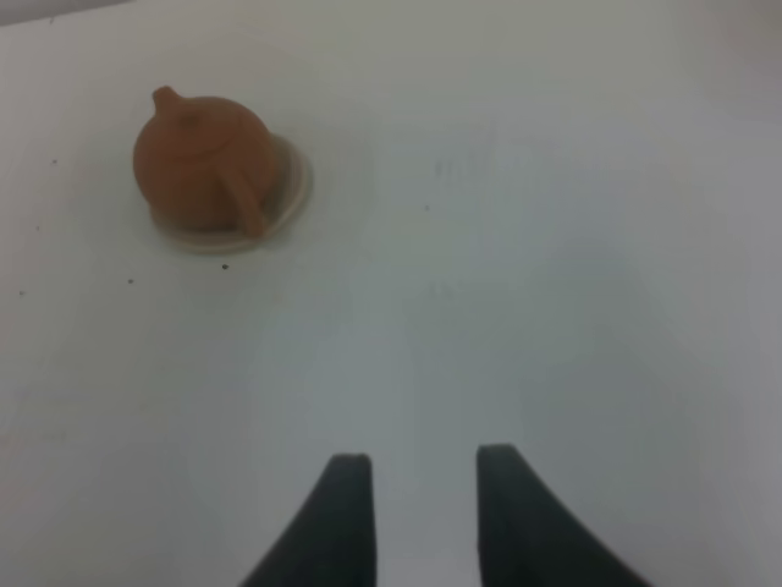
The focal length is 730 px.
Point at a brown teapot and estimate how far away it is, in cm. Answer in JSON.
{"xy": [208, 159], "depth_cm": 43.7}
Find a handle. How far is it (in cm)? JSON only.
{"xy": [251, 214], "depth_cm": 45.3}
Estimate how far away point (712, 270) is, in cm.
40.1
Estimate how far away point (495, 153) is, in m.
0.484
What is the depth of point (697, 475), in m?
0.336
